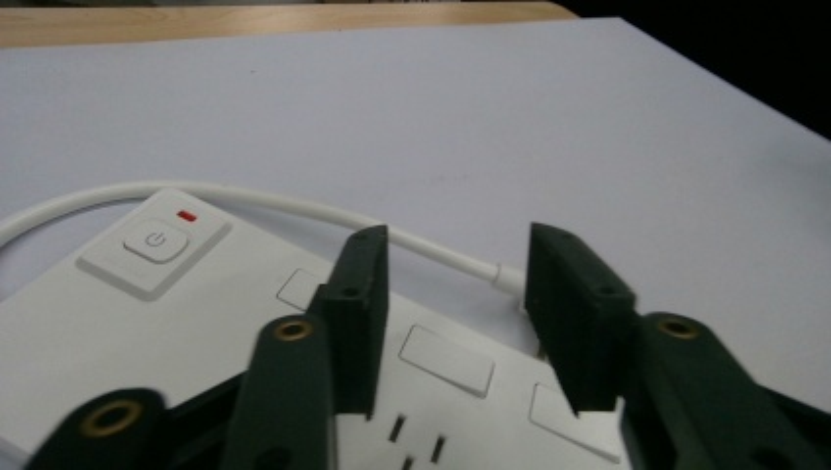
If some code reports x(the switch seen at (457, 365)) > x(the power button seen at (157, 241)) for this photo, which way across the image, left or right, does its x-axis run? right
To drag the white power strip toward the centre of the photo, which way should it be pulled, left or right? right
Reading the image from its top edge downward, does the white power strip come after the power button seen at (157, 241)? yes
Which side of the white power strip, left or right in the camera view, faces away from the switch? left
Laying a cloth over one half of the frame, left or right, which half leaves the power button seen at (157, 241) covered? left
